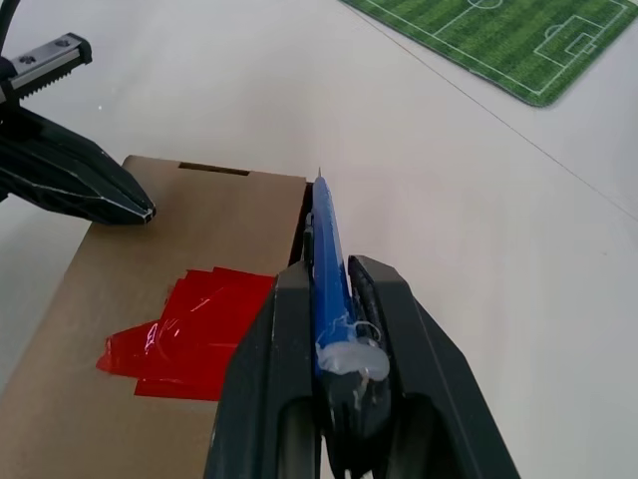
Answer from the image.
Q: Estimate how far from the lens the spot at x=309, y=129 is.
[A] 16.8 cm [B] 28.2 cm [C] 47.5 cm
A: B
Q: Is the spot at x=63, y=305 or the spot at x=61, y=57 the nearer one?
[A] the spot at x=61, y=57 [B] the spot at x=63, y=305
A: B
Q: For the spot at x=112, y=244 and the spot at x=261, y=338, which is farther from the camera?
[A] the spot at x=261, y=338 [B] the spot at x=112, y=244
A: B
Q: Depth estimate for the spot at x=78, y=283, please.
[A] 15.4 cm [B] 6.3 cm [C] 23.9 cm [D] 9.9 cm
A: A
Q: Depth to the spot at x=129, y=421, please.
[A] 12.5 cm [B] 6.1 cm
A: A
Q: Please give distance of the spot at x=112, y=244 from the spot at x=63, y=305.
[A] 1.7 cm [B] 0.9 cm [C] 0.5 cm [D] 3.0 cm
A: D
